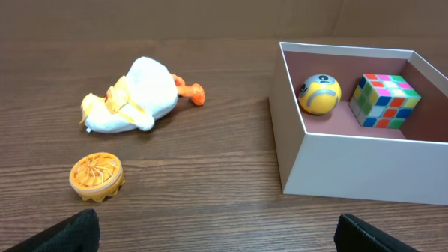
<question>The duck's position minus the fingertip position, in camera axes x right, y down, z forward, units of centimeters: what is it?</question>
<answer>-9.9, -7.7, 20.7</answer>
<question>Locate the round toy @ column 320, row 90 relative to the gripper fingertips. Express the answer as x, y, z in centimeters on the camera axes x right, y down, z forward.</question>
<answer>14.0, -9.7, 23.8</answer>
